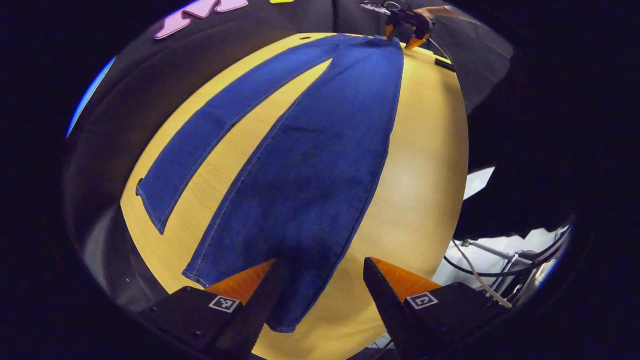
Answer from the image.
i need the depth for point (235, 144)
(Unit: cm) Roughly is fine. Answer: 26 cm
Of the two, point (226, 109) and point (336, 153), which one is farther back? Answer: Point (226, 109)
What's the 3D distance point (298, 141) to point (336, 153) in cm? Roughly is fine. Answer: 6 cm
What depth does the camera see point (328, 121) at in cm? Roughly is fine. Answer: 26 cm
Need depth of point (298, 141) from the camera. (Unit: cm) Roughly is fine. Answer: 25 cm
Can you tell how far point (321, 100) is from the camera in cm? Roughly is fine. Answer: 28 cm
